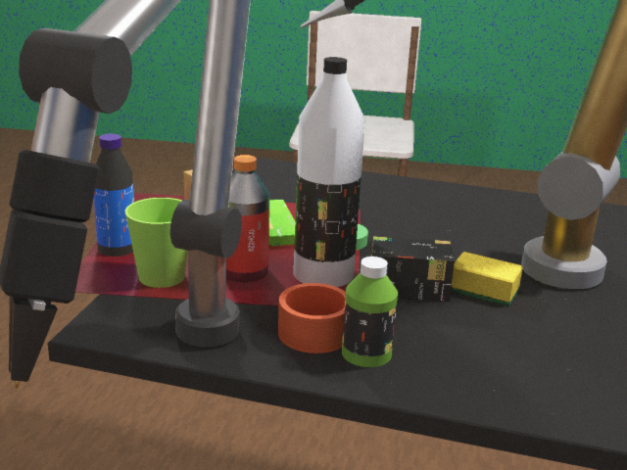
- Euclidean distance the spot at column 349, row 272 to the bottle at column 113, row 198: 0.353 m.
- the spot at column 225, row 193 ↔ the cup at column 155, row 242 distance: 0.186 m.
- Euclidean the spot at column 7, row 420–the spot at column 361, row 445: 0.923 m.
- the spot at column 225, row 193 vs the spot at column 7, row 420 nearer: The spot at column 225, row 193.
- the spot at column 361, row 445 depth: 2.085 m.
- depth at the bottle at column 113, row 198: 1.155 m.
